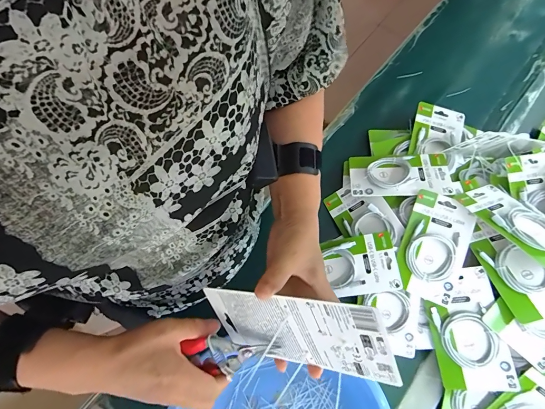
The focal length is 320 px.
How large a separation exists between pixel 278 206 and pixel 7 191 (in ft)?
0.82

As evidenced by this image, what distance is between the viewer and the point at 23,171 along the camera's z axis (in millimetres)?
159

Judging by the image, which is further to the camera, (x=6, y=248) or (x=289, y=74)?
(x=289, y=74)

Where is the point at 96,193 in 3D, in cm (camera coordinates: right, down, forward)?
(-10.2, -0.6, 18.4)

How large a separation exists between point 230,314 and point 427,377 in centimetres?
41.6

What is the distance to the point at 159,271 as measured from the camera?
290 mm

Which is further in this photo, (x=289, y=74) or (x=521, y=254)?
(x=521, y=254)

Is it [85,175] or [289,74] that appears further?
[289,74]

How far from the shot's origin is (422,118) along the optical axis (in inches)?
26.24

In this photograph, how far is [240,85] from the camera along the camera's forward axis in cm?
20.5

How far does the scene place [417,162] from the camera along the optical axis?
0.63 meters

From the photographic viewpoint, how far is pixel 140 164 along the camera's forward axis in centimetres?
19.4

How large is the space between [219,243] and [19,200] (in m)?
0.17

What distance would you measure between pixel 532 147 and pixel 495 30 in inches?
17.03

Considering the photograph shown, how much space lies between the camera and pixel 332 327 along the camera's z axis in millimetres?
269

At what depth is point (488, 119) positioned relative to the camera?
73.8 centimetres

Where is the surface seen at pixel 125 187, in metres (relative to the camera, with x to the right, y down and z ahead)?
(-0.090, -0.010, 0.194)

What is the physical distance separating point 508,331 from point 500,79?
0.63 metres

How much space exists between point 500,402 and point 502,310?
139 millimetres

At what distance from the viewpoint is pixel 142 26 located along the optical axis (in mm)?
165

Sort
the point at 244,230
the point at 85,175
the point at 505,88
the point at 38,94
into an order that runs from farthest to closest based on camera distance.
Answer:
the point at 505,88, the point at 244,230, the point at 85,175, the point at 38,94

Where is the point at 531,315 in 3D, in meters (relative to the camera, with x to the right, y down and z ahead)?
(0.380, 0.163, 0.465)

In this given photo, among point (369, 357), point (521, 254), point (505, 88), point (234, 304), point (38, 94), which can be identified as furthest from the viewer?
point (505, 88)
